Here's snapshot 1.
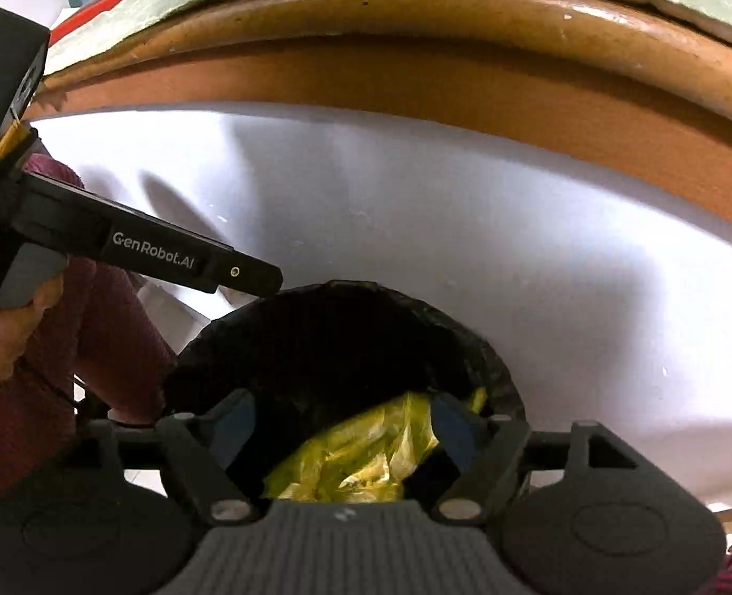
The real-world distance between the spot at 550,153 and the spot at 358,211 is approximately 0.146m.
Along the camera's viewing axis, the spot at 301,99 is 0.185m out.
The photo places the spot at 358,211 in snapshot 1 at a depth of 0.273m.
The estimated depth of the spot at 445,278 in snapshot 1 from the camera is 0.281m.
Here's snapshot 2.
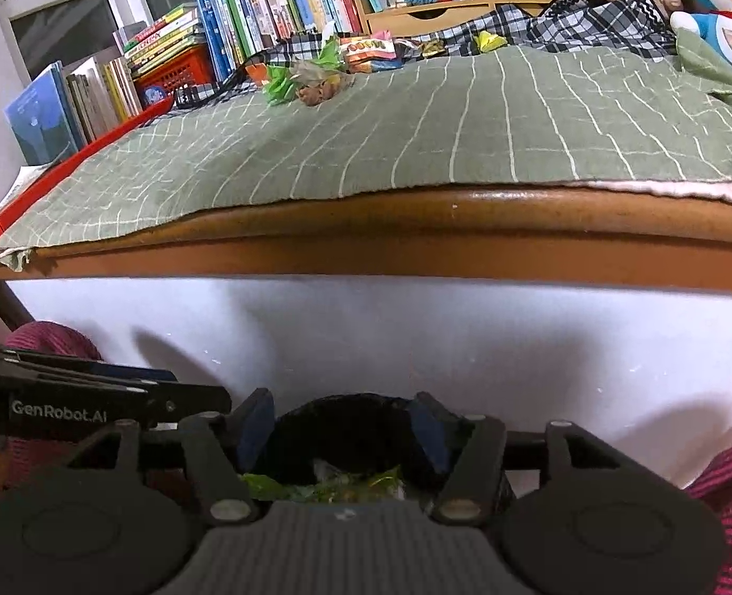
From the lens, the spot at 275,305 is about 0.347m away.
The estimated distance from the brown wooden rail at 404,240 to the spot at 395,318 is 0.105m.
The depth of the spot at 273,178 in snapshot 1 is 0.294m.
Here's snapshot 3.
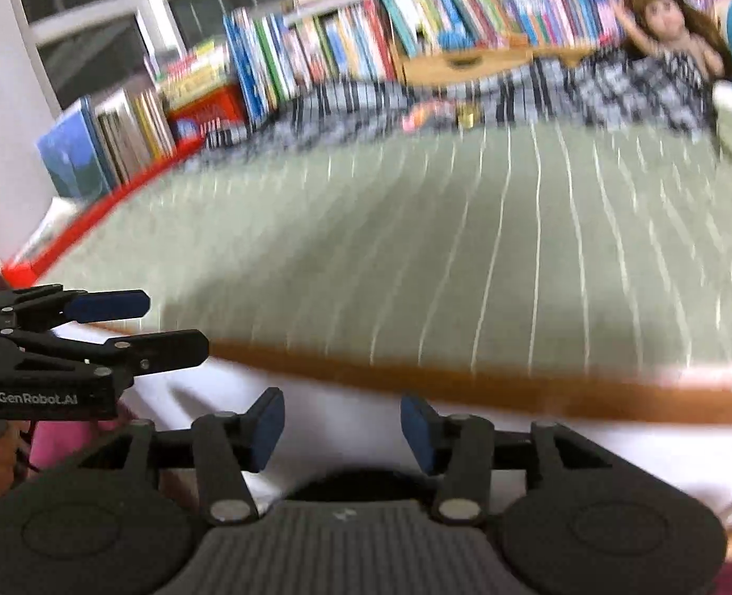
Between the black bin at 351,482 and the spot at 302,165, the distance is 0.400m.
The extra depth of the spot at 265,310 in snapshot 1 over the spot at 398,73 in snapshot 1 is 0.223m.
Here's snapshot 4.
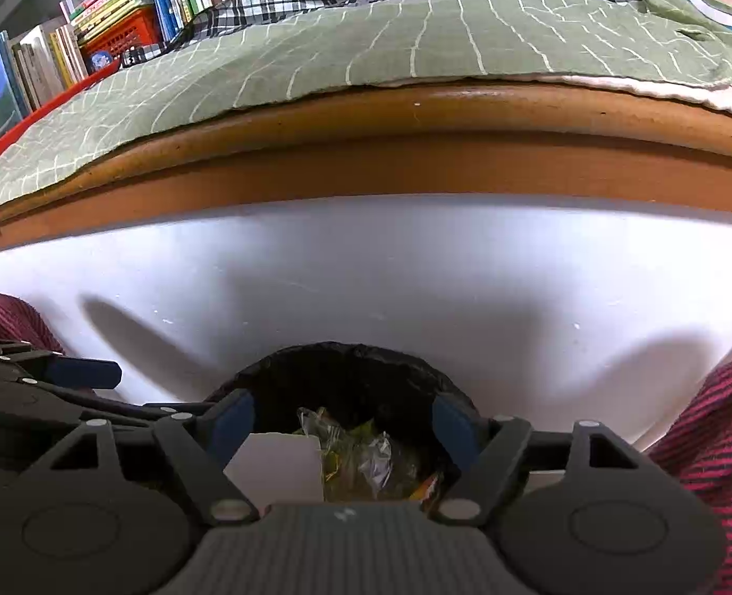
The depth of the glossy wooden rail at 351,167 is 0.203m.
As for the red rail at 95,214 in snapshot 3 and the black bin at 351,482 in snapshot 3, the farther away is the red rail.
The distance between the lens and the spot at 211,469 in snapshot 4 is 0.065m.
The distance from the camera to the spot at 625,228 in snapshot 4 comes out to 0.222m.
